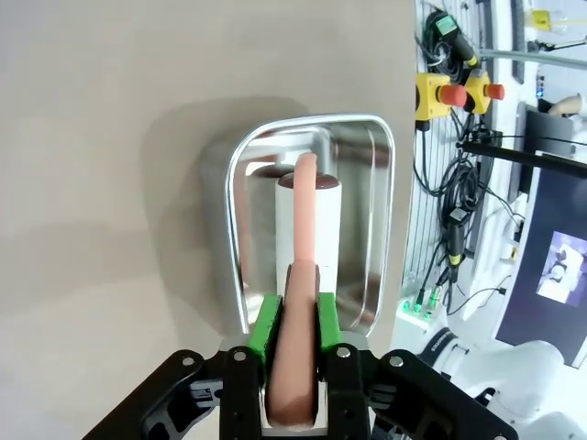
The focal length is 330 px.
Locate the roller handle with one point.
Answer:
(304, 198)

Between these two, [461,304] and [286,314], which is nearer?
[286,314]

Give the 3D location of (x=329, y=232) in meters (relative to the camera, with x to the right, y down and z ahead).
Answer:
(0.023, 0.004, 0.202)

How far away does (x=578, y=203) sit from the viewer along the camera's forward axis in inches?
25.42

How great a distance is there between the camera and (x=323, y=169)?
0.252 metres

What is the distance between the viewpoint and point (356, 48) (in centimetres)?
24.1

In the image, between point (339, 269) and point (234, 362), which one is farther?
point (339, 269)

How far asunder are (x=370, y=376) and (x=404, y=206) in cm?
27.0

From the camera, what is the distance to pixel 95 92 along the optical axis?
0.143 metres

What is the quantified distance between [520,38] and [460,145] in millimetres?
540

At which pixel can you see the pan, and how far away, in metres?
[385,229], 0.238 metres

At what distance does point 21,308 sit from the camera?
14.2cm

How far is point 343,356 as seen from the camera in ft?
0.351

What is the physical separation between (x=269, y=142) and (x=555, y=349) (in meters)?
0.622

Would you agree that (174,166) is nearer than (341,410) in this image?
No

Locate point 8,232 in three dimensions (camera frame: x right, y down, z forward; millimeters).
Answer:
(-151, 4, 131)

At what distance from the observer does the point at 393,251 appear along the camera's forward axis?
1.174 feet

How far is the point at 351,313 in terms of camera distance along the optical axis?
0.278 m

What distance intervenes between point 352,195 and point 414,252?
0.488 meters
